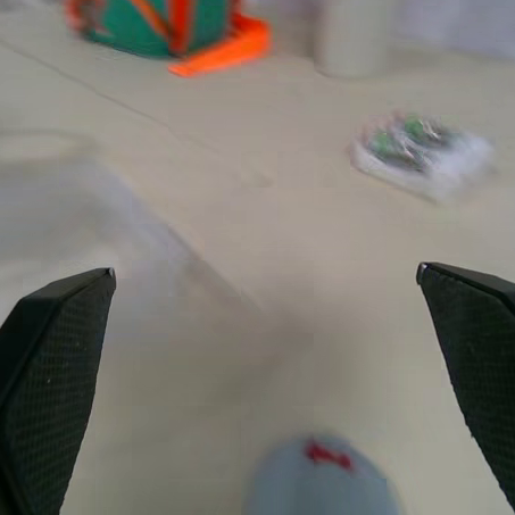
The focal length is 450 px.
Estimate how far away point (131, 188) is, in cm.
32.3
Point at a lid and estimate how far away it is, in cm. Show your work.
Position in the image: (321, 487)
Edges: (254, 474), (383, 474)
Span in the image = 383 - 254 = 129 px
Actual span: about 4.6 cm
Depth = focal length * actual span / span in the image = 450 * 4.6 / 129 = 16.0 cm
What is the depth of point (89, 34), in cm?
57.3
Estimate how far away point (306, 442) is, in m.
0.172
